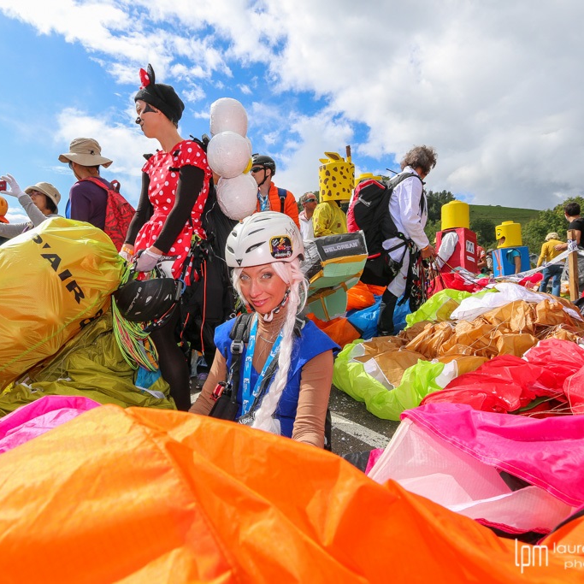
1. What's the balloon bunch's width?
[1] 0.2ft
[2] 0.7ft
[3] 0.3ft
2
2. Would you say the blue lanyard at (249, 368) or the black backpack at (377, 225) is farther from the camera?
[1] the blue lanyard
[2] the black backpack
2
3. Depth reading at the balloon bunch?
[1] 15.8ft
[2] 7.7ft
2
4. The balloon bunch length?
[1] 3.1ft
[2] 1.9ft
2
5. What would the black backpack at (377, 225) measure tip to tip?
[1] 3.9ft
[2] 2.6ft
2
